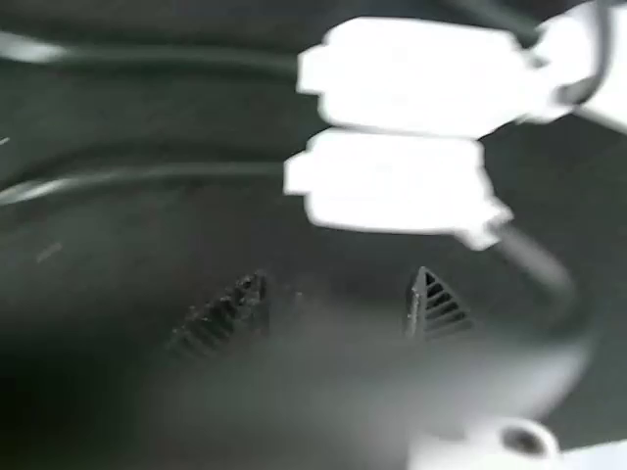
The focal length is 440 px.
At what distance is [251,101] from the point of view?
15.5 centimetres

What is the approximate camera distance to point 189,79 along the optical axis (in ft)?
0.490

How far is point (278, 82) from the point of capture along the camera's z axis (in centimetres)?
15.3

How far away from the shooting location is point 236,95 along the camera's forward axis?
0.504ft

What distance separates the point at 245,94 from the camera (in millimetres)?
154

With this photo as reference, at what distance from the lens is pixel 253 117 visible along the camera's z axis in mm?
157

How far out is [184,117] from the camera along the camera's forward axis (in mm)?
153
